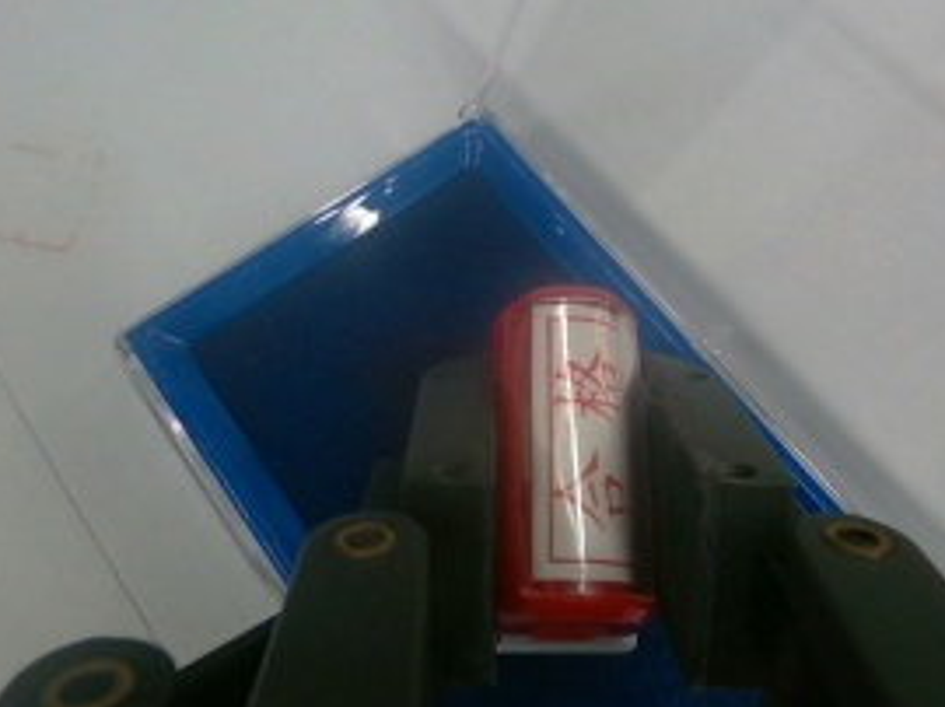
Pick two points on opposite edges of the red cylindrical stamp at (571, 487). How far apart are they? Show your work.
True span ≈ 4.3 cm
Edge pixels: (568, 288), (574, 638)
Span in pixels = sqrt((574 - 568)^2 + (638 - 288)^2) = 350 px
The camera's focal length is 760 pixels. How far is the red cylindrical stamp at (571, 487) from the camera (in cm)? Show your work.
Depth = focal length * true span / span in pixels = 760 * 4.3 / 350 = 9.3 cm
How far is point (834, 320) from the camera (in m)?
0.161
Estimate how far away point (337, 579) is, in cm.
6.4
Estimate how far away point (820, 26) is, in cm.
18.7
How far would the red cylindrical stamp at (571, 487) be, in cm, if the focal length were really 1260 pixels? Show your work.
Depth = focal length * true span / span in pixels = 1260 * 4.3 / 350 = 15.5 cm
